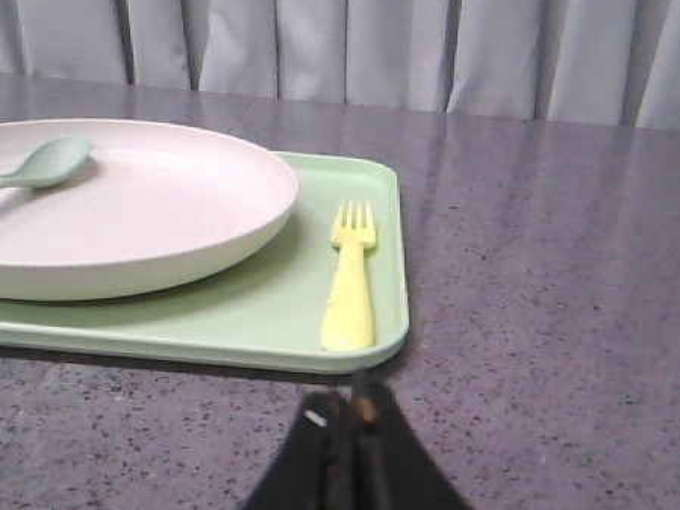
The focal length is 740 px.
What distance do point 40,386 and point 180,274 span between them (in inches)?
2.90

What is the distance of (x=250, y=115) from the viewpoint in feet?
2.208

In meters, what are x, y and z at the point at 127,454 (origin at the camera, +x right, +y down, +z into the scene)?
(-0.069, 0.065, 0.246)

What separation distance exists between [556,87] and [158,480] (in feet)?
1.970

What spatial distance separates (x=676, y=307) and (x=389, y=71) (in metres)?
0.426

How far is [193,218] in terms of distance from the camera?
0.428 meters

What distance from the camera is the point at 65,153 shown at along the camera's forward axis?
463mm

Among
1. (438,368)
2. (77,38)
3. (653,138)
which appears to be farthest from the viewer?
(77,38)

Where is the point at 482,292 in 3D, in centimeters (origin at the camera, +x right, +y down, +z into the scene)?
(7.1, 1.9, 37.4)

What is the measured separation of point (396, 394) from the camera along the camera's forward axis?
0.949ft

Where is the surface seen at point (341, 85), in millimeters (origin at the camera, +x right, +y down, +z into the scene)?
(1, -170, 744)

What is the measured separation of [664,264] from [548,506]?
0.759ft

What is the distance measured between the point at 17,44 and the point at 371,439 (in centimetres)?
77.6

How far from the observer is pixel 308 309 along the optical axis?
0.343 meters

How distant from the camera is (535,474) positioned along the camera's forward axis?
0.253 metres

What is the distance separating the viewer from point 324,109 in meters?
0.711

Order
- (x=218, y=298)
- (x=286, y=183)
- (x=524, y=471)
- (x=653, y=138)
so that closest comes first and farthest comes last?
(x=524, y=471) < (x=218, y=298) < (x=286, y=183) < (x=653, y=138)

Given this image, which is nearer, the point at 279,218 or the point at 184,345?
the point at 184,345

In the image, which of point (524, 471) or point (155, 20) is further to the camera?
point (155, 20)

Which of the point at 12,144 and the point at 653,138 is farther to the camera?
the point at 653,138

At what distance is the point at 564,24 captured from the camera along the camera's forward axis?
0.699 m

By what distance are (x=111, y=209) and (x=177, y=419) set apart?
203mm

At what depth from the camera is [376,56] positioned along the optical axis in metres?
0.720
